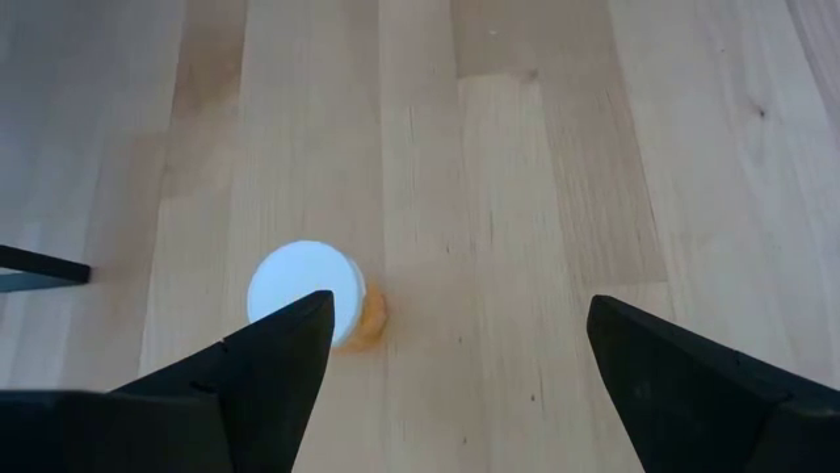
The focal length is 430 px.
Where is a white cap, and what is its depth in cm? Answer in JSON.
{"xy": [307, 267], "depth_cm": 16.6}
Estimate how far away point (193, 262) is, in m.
0.248
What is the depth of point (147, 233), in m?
0.258
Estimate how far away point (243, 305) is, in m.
0.236
